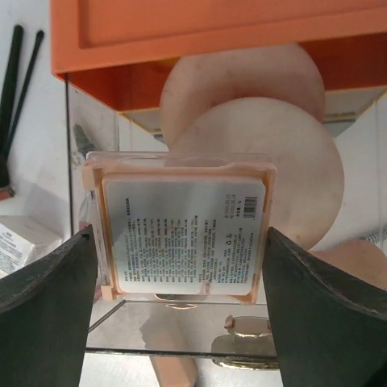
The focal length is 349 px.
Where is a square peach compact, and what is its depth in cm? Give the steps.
Position in the image: (186, 194)
Opposite edges: (93, 224), (267, 229)
Apparent span = sqrt((267 - 93)^2 + (229 - 224)^2) = 174 px
Real span ≈ 6.4 cm
Distance = focal length * real span / apparent span = 349 * 6.4 / 174 = 12.8 cm
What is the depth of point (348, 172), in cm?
32.7
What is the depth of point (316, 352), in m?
0.089
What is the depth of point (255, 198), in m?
0.120
